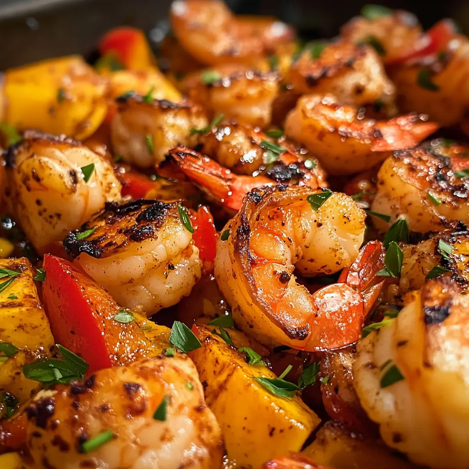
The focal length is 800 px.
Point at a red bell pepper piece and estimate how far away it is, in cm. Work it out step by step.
Pixel: (87, 318)
Opposite edges: (43, 264), (126, 362)
Apparent size = sqrt((126 - 43)**2 + (362 - 264)**2) = 128 px
Real size ~ 3.4 cm
Depth = focal length * real size / apparent size = 800 * 3.4 / 128 = 21.2 cm
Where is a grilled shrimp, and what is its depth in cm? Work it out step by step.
Pixel: (307, 250)
Opposite edges: (255, 190), (342, 345)
Apparent size = sqrt((342 - 255)**2 + (345 - 190)**2) = 178 px
Real size ~ 4.7 cm
Depth = focal length * real size / apparent size = 800 * 4.7 / 178 = 21.1 cm
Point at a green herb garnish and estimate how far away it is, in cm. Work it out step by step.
Pixel: (57, 368)
Opposite edges: (23, 373), (88, 364)
Apparent size = sqrt((88 - 23)**2 + (373 - 364)**2) = 66 px
Real size ~ 1.7 cm
Depth = focal length * real size / apparent size = 800 * 1.7 / 66 = 20.6 cm
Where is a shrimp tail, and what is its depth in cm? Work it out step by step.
Pixel: (214, 177)
Opposite edges: (167, 155), (273, 184)
Apparent size = sqrt((273 - 167)**2 + (184 - 155)**2) = 110 px
Real size ~ 3.2 cm
Depth = focal length * real size / apparent size = 800 * 3.2 / 110 = 23.3 cm
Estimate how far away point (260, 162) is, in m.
0.248
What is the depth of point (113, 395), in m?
0.187
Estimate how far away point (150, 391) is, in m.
0.188
